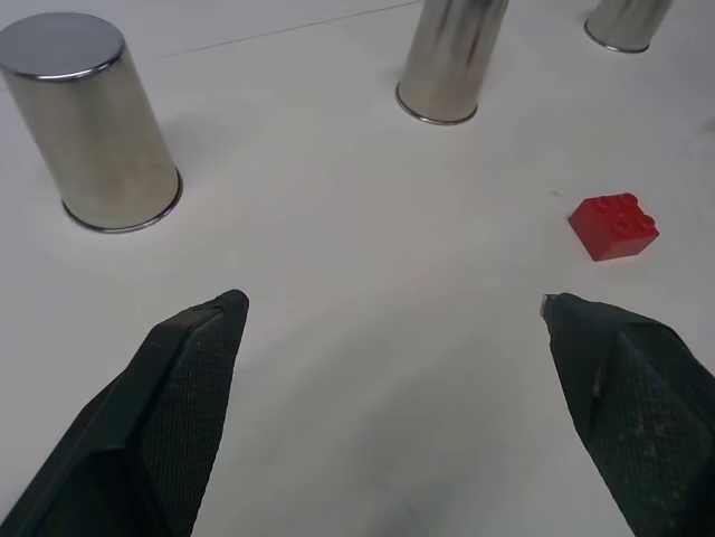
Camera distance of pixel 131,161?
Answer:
202 millimetres.
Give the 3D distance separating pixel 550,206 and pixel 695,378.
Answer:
219 millimetres.
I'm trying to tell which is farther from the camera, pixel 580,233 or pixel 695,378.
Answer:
Pixel 580,233.
